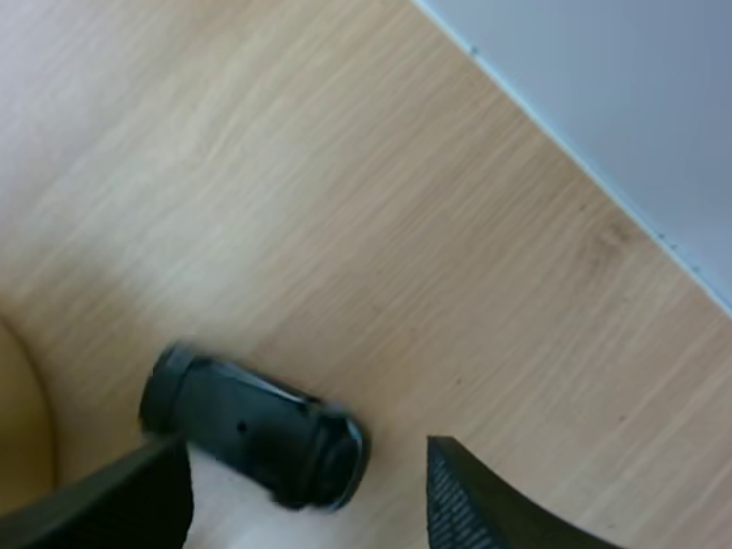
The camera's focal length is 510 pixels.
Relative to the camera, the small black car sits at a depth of 14.9 cm.
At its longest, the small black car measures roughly 7.3 cm.
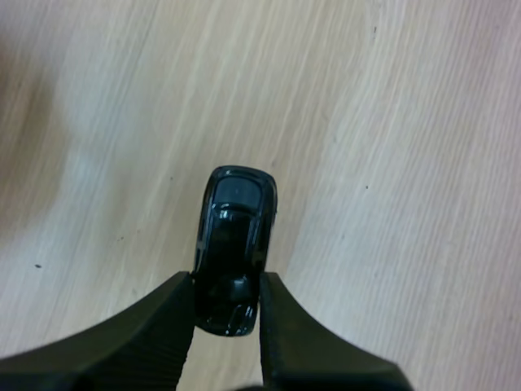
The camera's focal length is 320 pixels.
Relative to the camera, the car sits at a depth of 11.7 cm.
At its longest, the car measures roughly 6.6 cm.
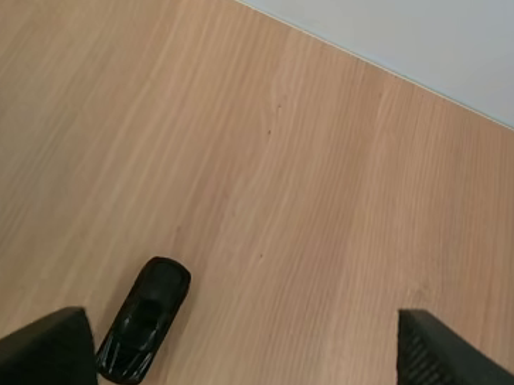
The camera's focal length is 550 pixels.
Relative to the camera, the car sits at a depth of 28.3 cm.
